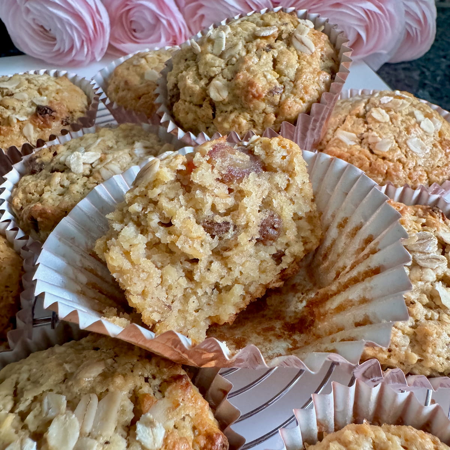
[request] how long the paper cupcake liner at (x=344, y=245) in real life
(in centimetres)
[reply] 10.3 cm
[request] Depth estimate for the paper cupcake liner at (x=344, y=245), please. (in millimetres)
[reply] 186 mm
